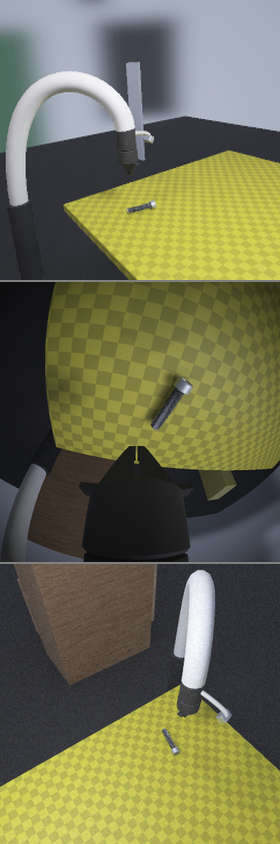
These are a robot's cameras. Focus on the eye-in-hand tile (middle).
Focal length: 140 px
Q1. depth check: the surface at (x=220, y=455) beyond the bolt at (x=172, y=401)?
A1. Yes.

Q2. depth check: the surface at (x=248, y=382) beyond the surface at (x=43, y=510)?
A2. No.

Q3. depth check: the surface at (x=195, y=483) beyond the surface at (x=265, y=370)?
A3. Yes.

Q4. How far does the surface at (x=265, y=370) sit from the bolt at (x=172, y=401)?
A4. Estimated: 0.239 m.

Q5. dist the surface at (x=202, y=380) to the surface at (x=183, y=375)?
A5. Just about 0.040 m.

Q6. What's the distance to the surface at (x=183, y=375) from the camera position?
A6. Maybe 0.215 m.

